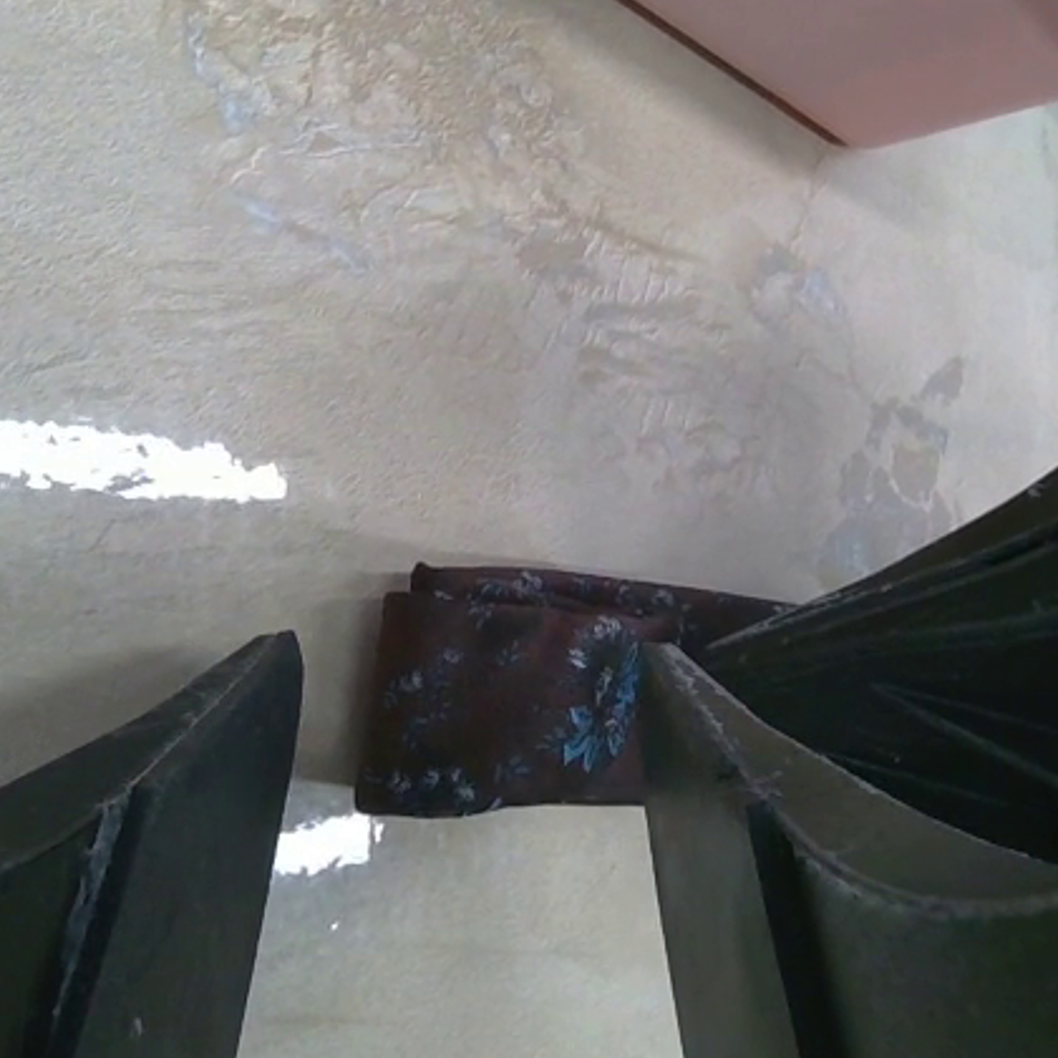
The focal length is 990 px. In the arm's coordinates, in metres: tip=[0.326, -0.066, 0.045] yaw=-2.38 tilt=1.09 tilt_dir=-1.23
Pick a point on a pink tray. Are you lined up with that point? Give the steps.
Pink tray: at (893, 11)
Spot straight below the gripper: (414, 657)
Gap right in the image: about 0.110 m
Gap up in the image: about 0.143 m
Image right, in the arm's axes = (cos(yaw), sin(yaw)) = (cos(-2.38), sin(-2.38)) = (-0.724, -0.690)
Image up, in the arm's axes = (-sin(yaw), cos(yaw)) = (0.690, -0.724)
Move = gap right * image right + gap up * image up = 0.110 * (-0.724, -0.690) + 0.143 * (0.690, -0.724) = (0.019, -0.179) m
New position = tip + move = (0.326, -0.066) + (0.019, -0.179) = (0.345, -0.245) m
Distance to move = sqrt(0.019^2 + (-0.179)^2) = 0.180 m
Lined up (within 0.02 m)? 0.180 >= 0.02, so no
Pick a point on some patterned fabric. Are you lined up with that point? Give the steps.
Patterned fabric: at (507, 668)
Spot straight below the gripper: (414, 657)
Gap right in the image: about 0.016 m
Gap up in the image: about -0.002 m
Image right, in the arm's axes = (cos(yaw), sin(yaw)) = (cos(-2.38), sin(-2.38)) = (-0.724, -0.690)
Image up, in the arm's axes = (-sin(yaw), cos(yaw)) = (0.690, -0.724)
Move = gap right * image right + gap up * image up = 0.016 * (-0.724, -0.690) + (-0.002) * (0.690, -0.724) = (-0.013, -0.010) m
New position = tip + move = (0.326, -0.066) + (-0.013, -0.010) = (0.313, -0.076) m
Distance to move = sqrt((-0.013)^2 + (-0.010)^2) = 0.016 m
Lined up (within 0.02 m)? 0.016 < 0.02, so yes
